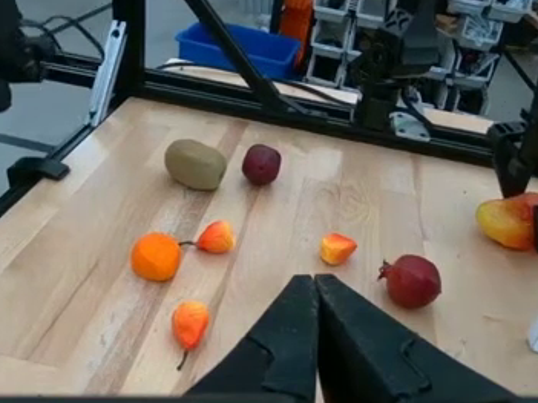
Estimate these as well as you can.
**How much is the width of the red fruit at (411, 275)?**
47 mm.

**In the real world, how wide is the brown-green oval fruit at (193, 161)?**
47 mm.

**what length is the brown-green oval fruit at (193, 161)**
69 mm.

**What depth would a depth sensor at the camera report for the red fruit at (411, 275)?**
436 mm.

